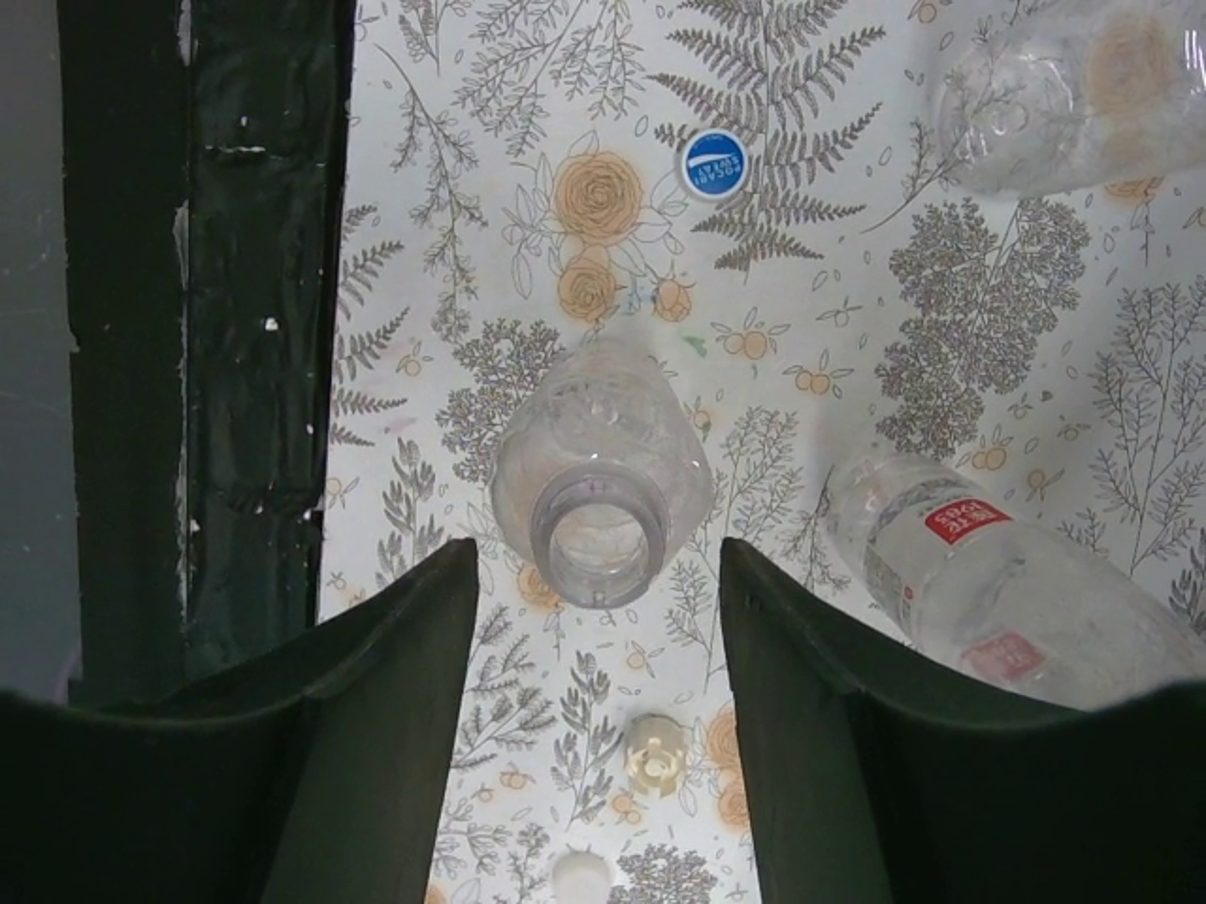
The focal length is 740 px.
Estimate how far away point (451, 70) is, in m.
0.32
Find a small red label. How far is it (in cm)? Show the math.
Pixel: (1003, 658)
Endpoints: (994, 637), (1014, 679)
Size in the image = √((1014 − 994)² + (679 − 637)²) = 47 px
Physical size ≈ 1.3 cm
Distance = focal length × physical size / size in the image = 740 × 1.3 / 47 = 20.5 cm
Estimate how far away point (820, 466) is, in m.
0.36
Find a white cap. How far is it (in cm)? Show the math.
Pixel: (579, 874)
Endpoints: (553, 877), (609, 877)
Size in the image = 609 − 553 = 56 px
Physical size ≈ 3.3 cm
Distance = focal length × physical size / size in the image = 740 × 3.3 / 56 = 43.6 cm
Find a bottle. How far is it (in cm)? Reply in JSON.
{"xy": [994, 594], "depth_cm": 22.9}
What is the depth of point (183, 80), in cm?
32.1
